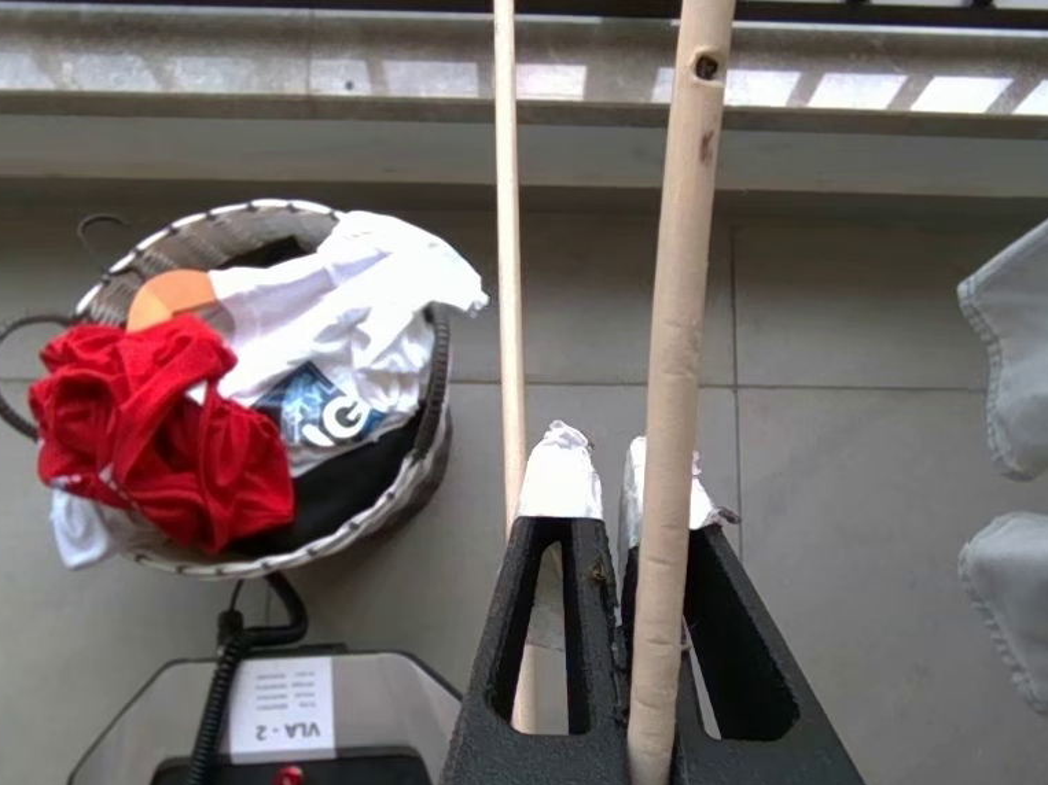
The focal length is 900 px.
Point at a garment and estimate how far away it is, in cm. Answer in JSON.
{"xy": [155, 426], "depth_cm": 71.0}
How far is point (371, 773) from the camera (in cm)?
86.0
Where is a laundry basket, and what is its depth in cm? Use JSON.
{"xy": [198, 246], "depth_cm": 85.6}
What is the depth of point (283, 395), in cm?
81.4
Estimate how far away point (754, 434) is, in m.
1.15
